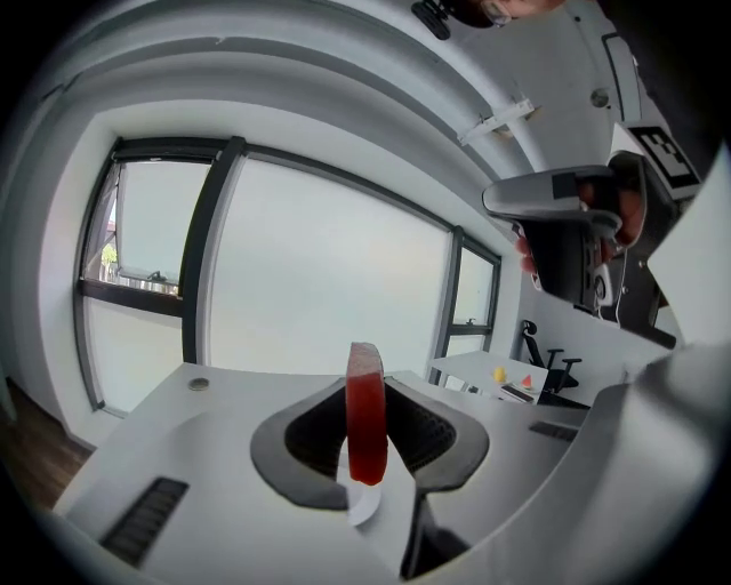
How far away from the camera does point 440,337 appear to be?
135.6 centimetres

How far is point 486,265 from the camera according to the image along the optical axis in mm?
1618

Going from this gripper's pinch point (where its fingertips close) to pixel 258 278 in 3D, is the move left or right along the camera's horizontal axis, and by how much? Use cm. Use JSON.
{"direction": "left", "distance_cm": 54.4}

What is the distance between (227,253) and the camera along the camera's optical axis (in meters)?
0.695

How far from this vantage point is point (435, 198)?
97.2cm

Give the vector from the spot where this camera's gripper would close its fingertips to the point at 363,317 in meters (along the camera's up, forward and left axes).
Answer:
(-0.083, 0.949, 0.023)

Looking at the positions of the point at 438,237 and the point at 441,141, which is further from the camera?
the point at 438,237

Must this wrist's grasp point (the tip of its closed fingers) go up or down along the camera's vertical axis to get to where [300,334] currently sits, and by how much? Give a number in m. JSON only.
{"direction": "down", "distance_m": 0.161}

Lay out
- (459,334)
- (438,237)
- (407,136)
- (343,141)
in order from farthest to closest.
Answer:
(459,334), (438,237), (407,136), (343,141)

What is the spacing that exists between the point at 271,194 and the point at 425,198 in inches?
36.11

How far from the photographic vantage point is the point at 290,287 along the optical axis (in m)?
0.852

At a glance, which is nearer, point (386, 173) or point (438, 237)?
point (386, 173)

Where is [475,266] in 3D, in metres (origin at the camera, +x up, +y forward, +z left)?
(0.278, 1.518, -1.075)

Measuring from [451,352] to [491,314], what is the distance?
737mm

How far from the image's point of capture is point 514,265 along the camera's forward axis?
1539 mm

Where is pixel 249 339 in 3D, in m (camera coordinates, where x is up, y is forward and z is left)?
(-0.231, 0.774, 0.600)

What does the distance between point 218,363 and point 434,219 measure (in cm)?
164.6

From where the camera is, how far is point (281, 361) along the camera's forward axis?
85.4 cm

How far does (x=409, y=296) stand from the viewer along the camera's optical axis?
1212 millimetres

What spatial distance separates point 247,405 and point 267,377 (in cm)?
15.2

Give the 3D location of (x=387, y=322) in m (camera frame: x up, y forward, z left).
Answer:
(-0.187, 1.144, -0.145)

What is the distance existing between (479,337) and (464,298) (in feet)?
1.991

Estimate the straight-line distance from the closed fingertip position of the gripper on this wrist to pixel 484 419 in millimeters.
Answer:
577

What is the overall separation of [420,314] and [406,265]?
1.304ft

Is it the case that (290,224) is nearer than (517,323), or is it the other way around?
(290,224)

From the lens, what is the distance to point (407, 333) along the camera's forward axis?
4.049 ft

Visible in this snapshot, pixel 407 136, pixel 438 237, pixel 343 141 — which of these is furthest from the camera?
pixel 438 237
